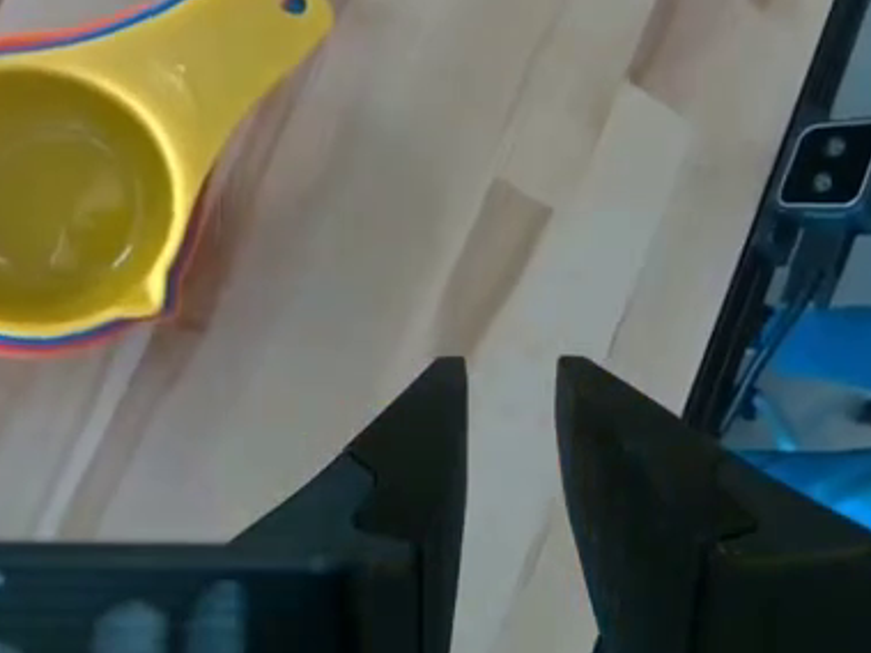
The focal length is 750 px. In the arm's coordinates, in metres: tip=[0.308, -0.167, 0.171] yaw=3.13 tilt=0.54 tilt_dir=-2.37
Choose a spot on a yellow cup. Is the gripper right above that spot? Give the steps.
Yellow cup: pixel (40, 141)
Going straight down, the gripper lands at: (288, 327)
Error right in the image: about -0.079 m
Error up in the image: about 0.057 m
Image right, in the arm's axes = (cos(yaw), sin(yaw)) = (cos(3.13), sin(3.13)) = (-1.000, 0.012)
Image up, in the arm's axes = (-sin(yaw), cos(yaw)) = (-0.012, -1.000)
Move = error right * image right + error up * image up = -0.079 * (-1.000, 0.012) + 0.057 * (-0.012, -1.000) = (0.078, -0.058) m
New position = tip + move = (0.308, -0.167) + (0.078, -0.058) = (0.386, -0.225) m
Distance to move = sqrt(0.078^2 + (-0.058)^2) = 0.097 m
Lined up (within 0.02 m)? 0.097 >= 0.02, so no
